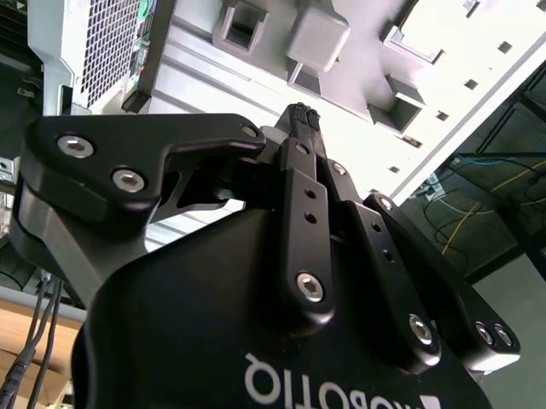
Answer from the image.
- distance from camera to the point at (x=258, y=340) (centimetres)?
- 6.5 centimetres
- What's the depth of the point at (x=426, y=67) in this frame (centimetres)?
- 32.5 centimetres
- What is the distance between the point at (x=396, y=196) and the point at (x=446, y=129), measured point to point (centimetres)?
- 10.3 centimetres
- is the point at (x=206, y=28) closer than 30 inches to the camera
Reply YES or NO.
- YES
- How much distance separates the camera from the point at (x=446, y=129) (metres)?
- 0.373 metres
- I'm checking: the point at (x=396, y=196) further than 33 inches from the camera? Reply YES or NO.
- NO
